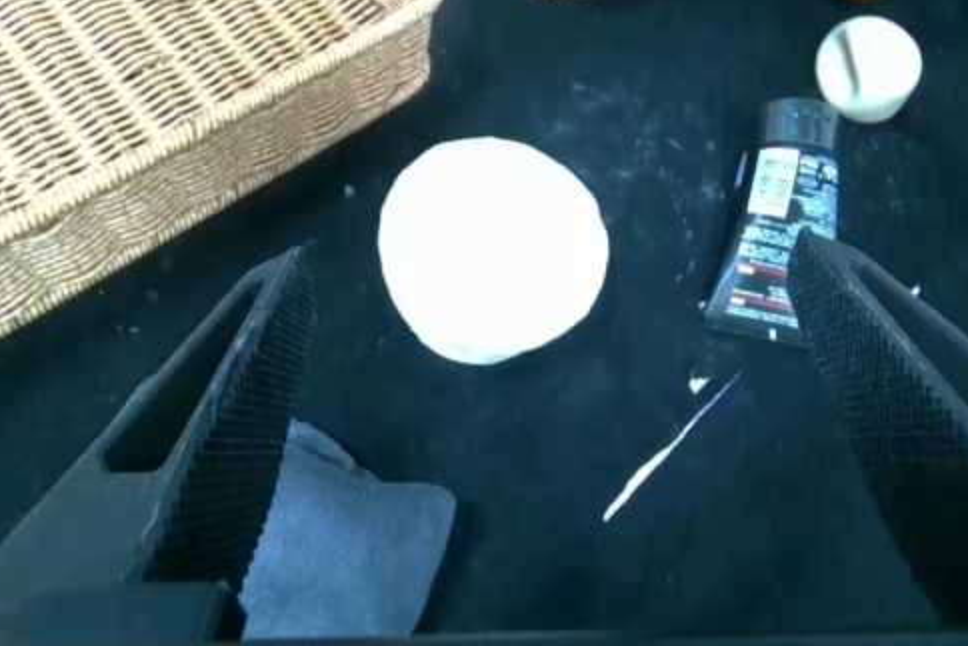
**The white roll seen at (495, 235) stays put; if you carried the cloth seen at (347, 557) there, would you move it right or left across the image?
A. left
B. right**
B. right

**Does the white roll have a width above 0.2 metres?
A. No
B. Yes**
A. No

**Starting from the cloth seen at (347, 557), which way in the image do you go to reach the white roll: up or down?
A. down
B. up**
B. up

